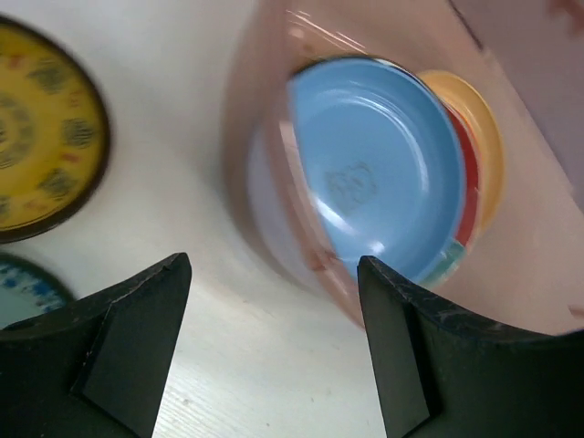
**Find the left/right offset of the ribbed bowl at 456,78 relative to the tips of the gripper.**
No ribbed bowl in view

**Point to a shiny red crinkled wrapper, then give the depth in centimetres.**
Not found

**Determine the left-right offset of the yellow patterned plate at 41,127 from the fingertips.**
Left by 16.7 cm

